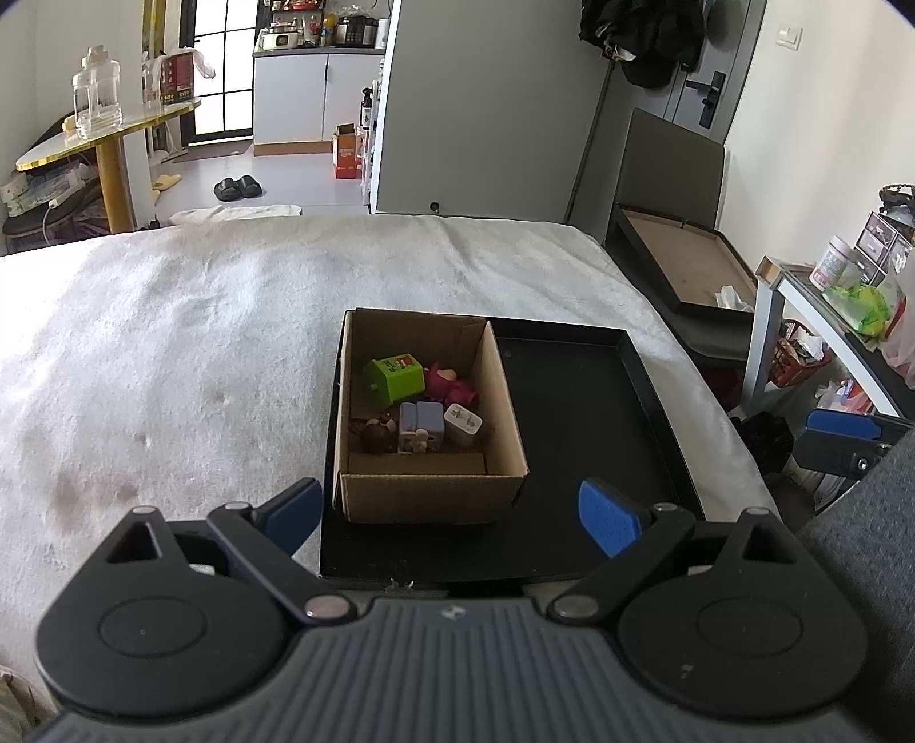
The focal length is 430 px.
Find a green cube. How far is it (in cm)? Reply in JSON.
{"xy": [395, 378], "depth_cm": 40.5}
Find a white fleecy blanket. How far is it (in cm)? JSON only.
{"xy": [166, 364], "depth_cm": 43.7}
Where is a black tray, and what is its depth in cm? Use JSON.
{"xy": [589, 414], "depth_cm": 48.7}
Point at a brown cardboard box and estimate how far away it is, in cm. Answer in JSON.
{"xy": [456, 486], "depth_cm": 30.6}
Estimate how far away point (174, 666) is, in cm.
3.9
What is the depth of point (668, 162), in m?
0.860
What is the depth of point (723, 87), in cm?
80.3
